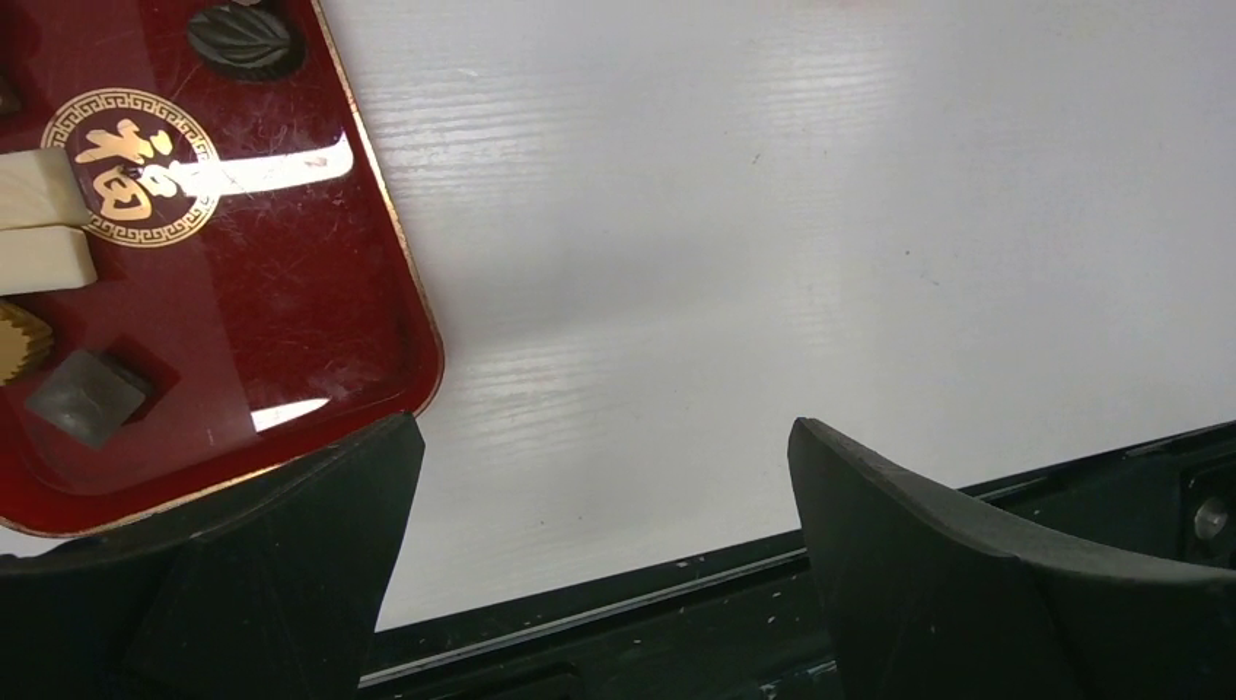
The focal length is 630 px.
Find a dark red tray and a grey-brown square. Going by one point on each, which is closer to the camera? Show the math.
Dark red tray: pixel (293, 293), depth ≈ 24.9 cm
Grey-brown square: pixel (86, 394), depth ≈ 21.8 cm
Comparison: 21.8 < 24.9
Answer: grey-brown square
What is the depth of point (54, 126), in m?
0.22
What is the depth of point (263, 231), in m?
0.24
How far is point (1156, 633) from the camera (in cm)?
4.8
